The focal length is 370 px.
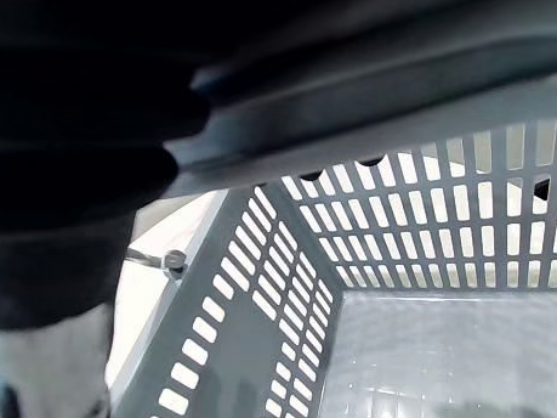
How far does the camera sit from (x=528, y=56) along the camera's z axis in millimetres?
64

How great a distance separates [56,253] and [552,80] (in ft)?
0.310

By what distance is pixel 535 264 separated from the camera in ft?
0.905

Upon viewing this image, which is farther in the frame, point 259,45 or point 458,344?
point 458,344

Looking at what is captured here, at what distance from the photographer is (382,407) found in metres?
0.291

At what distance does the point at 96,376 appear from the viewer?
0.084m

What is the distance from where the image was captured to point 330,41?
6.5 cm

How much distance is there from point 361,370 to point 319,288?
7.1 cm

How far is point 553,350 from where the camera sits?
0.282m

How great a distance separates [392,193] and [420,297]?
10.7cm

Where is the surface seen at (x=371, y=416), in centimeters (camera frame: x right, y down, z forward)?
(7.3, 16.2, 28.9)

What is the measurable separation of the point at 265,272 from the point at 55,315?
7.80 inches

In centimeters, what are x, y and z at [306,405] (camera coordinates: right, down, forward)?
(2.1, 14.6, 27.1)

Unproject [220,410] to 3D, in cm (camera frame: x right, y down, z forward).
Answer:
(-3.3, 11.5, 20.5)

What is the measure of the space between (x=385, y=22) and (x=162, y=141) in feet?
0.137

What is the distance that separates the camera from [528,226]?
0.245 m

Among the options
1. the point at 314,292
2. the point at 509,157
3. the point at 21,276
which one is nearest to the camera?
the point at 21,276

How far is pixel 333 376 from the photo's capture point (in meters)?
0.297

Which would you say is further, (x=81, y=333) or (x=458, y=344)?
(x=458, y=344)

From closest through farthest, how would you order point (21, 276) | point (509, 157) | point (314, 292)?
point (21, 276)
point (509, 157)
point (314, 292)

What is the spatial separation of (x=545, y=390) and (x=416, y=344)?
0.085 m

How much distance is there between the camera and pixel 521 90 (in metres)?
0.075

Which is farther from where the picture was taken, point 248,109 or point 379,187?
point 379,187
